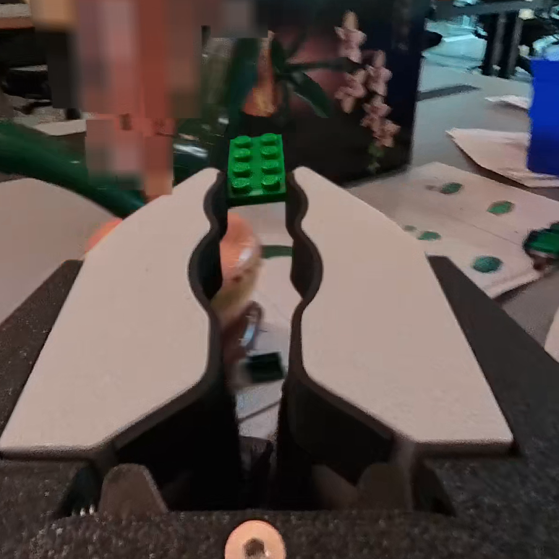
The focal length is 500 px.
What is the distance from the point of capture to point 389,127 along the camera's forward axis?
45.3cm

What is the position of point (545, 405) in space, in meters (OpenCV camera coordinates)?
(0.036, 0.016, 0.073)

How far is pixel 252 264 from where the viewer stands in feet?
0.729

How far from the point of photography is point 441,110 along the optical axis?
2.213 feet

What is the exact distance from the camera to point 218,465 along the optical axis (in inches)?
8.15

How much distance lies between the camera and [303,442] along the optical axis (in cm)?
8.2

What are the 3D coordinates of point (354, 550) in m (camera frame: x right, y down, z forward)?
(0.007, 0.026, 0.055)

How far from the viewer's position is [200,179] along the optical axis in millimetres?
117

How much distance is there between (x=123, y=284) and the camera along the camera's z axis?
89 millimetres

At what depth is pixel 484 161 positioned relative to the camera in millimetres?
500

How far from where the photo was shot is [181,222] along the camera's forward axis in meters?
0.103
